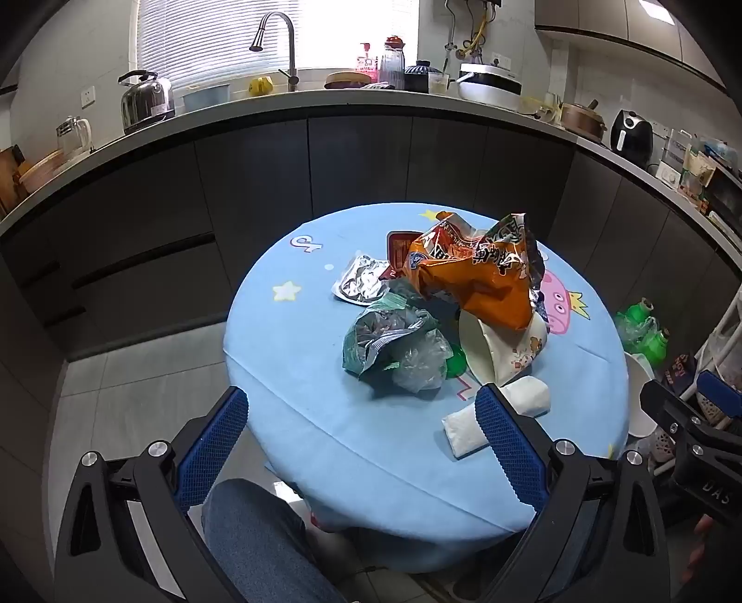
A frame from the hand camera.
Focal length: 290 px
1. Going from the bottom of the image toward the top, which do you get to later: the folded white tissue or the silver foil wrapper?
The silver foil wrapper.
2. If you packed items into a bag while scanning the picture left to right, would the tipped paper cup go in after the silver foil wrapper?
Yes.
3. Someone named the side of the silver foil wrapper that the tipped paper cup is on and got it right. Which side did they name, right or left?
Right.
